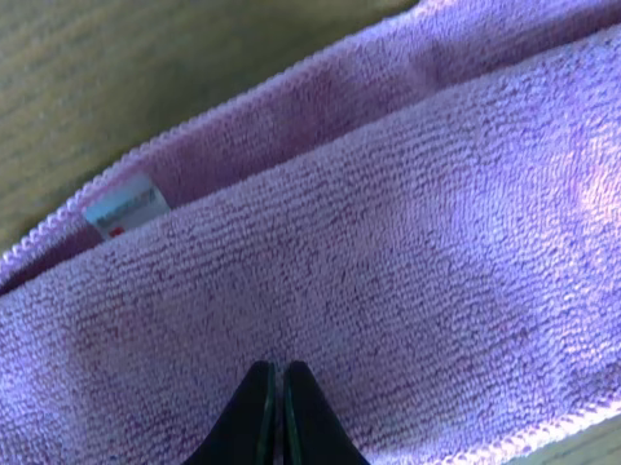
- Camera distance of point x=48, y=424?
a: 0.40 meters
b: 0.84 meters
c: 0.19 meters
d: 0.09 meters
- d
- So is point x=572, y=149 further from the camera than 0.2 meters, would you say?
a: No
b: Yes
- a
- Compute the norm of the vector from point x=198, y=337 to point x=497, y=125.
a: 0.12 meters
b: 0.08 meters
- b
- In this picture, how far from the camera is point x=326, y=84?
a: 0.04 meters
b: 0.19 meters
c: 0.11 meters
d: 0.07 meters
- c
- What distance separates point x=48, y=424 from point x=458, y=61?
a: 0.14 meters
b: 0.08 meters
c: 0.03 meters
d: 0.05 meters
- a
